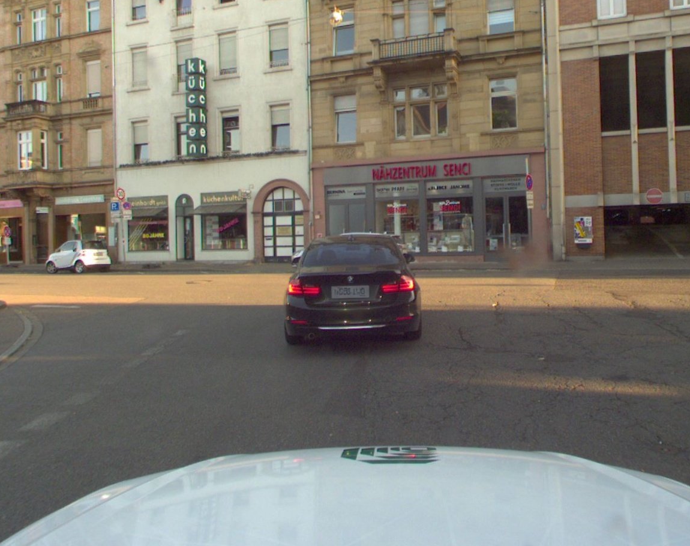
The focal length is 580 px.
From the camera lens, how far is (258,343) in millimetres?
7990

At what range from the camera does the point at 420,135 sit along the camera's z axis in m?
25.1

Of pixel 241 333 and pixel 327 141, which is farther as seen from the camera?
pixel 327 141

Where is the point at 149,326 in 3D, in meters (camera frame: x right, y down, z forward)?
(-3.23, 0.85, 10.05)

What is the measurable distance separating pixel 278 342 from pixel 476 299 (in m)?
4.74

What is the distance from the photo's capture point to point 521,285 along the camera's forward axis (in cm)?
1355

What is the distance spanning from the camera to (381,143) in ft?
84.1

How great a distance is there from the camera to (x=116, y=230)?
31894 mm

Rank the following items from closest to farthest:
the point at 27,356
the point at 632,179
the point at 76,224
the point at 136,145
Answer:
1. the point at 27,356
2. the point at 632,179
3. the point at 136,145
4. the point at 76,224

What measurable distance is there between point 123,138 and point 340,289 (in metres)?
28.1

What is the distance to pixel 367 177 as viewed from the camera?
2591cm

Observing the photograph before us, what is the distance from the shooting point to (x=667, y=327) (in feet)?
26.2

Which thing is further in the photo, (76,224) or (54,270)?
(76,224)

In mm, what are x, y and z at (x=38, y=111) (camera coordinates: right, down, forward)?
(-16920, -8921, 32795)

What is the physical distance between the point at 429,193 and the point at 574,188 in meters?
5.97

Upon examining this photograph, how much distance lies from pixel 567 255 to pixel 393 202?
25.2 ft

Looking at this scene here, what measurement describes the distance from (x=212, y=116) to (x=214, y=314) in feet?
66.3

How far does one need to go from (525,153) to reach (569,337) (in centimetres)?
1728

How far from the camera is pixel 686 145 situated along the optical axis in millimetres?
20981

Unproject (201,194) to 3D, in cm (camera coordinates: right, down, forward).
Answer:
(-717, -395, 2977)

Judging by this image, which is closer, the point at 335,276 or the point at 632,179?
the point at 335,276

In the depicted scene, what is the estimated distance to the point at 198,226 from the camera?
1176 inches

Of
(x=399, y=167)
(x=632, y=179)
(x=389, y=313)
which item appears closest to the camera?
(x=389, y=313)
